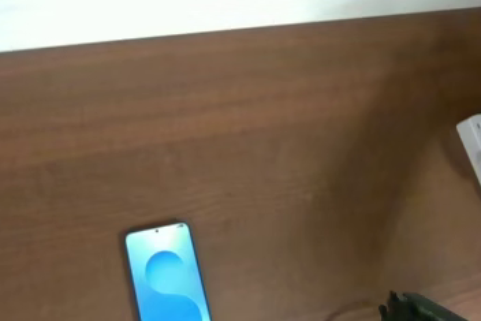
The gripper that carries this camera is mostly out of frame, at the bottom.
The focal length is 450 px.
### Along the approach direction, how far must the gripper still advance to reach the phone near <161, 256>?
12.6 in.

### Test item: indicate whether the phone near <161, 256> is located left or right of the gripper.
Left.

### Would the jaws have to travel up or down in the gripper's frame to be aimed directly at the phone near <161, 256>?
Down.

